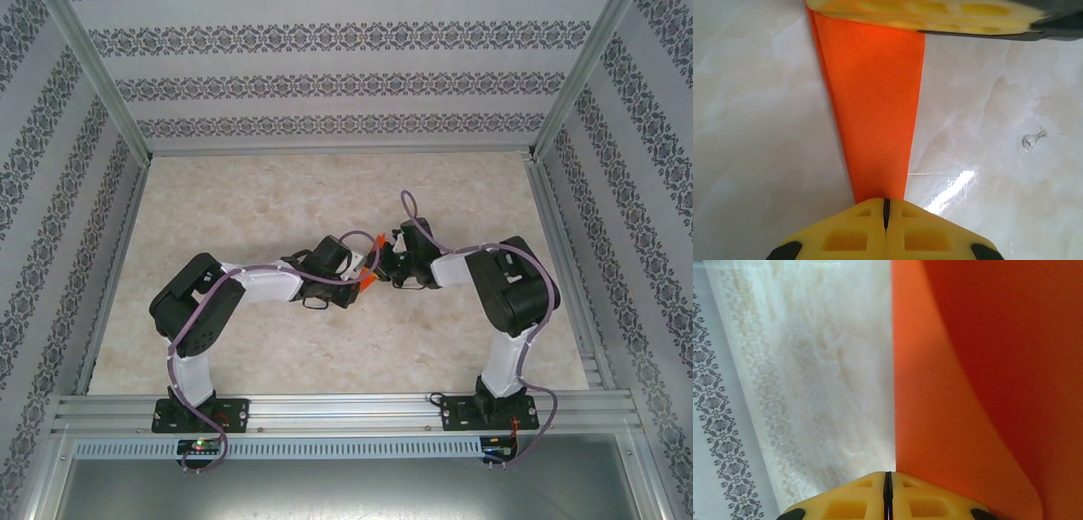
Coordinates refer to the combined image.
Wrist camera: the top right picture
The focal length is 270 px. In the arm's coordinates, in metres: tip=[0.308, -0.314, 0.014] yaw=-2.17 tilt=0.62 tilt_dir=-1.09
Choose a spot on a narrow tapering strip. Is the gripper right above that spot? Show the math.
Narrow tapering strip: at (875, 100)
Where the gripper would land: (883, 212)
Gap right in the image ≈ -0.004 m
Gap up in the image ≈ 0.040 m
Image right, in the arm's axes = (cos(yaw), sin(yaw)) = (cos(-2.17), sin(-2.17)) = (-0.564, -0.826)
Image up, in the arm's axes = (-sin(yaw), cos(yaw)) = (0.826, -0.564)
Move = gap right * image right + gap up * image up = -0.004 * (-0.564, -0.826) + 0.040 * (0.826, -0.564) = (0.035, -0.019) m
Goal = tip + move = (0.308, -0.314) + (0.035, -0.019) = (0.343, -0.333) m
Length of the move = sqrt(0.035^2 + (-0.019)^2) = 0.040 m
Lined up (within 0.02 m)? 0.040 >= 0.02, so no
